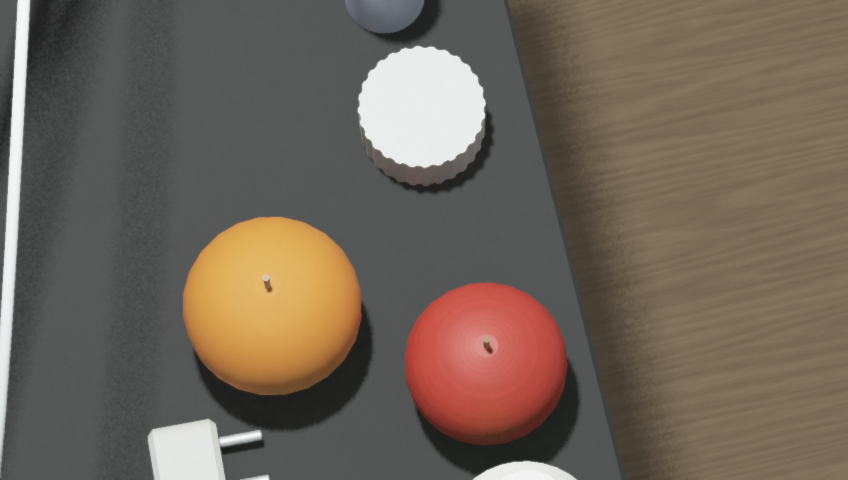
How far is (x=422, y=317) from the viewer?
1317 millimetres

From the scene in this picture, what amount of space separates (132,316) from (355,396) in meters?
0.099

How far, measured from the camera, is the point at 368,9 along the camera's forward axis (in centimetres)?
137.0

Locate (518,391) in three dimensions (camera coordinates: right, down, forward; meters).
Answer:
(0.037, 0.060, 1.297)

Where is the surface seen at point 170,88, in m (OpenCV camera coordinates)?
(-0.108, -0.064, 1.391)

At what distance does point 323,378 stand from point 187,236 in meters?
0.095

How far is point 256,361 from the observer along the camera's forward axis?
1.301 m

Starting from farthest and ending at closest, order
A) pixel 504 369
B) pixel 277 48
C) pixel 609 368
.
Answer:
pixel 609 368, pixel 277 48, pixel 504 369

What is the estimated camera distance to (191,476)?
4.367 feet

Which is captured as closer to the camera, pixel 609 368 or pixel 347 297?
pixel 347 297

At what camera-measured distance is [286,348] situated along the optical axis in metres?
1.299

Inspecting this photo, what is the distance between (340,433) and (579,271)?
76.8 cm

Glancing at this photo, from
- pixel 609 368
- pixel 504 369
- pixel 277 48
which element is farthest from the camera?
pixel 609 368

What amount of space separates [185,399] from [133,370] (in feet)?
0.082

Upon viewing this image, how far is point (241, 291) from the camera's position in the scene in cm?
129.8

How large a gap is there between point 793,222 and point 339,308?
0.849 m

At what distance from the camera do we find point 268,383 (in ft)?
4.300

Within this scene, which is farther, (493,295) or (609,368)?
(609,368)

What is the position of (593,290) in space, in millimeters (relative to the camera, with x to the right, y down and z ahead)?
(109, 32, 2100)

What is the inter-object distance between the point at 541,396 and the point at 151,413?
0.547ft

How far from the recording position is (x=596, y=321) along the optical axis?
209.4cm

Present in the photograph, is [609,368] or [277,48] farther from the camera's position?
[609,368]

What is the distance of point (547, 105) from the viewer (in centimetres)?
213.4
